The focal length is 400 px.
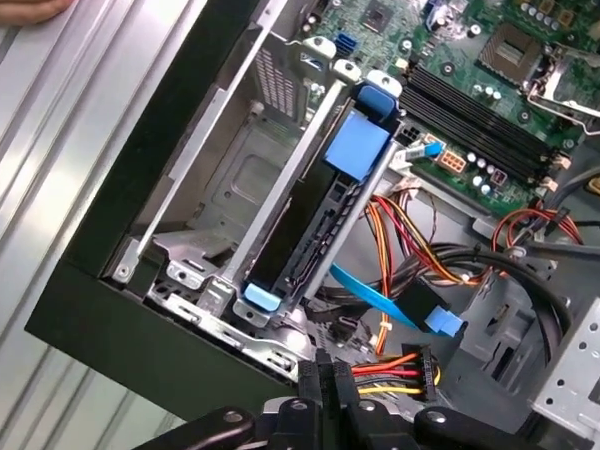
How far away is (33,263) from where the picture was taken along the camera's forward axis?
13.53 inches

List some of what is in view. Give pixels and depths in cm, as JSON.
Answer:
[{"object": "disk", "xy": [318, 211], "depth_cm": 18.9}]

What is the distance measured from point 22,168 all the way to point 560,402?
0.417m

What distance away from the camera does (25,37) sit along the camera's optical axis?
33.6 cm

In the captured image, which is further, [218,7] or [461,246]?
[461,246]

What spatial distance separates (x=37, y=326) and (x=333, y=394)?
130 mm

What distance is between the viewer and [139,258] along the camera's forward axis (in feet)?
0.570

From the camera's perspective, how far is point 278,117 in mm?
331

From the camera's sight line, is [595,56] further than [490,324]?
Yes

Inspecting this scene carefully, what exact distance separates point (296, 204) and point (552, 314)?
0.175m

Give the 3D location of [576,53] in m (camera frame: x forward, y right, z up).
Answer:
(0.319, 0.227, 0.141)

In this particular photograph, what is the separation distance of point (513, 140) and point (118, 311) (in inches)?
12.36

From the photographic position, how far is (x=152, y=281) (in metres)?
0.174

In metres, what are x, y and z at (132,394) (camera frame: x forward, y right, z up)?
(0.347, -0.148, -0.150)

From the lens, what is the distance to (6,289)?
34.3cm

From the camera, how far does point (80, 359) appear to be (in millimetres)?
169

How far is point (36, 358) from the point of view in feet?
1.134
